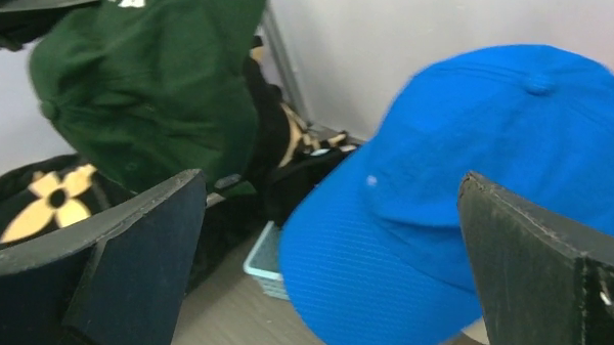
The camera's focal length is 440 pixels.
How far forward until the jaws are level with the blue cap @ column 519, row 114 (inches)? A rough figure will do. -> ~3 in
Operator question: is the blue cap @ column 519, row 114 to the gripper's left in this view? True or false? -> false
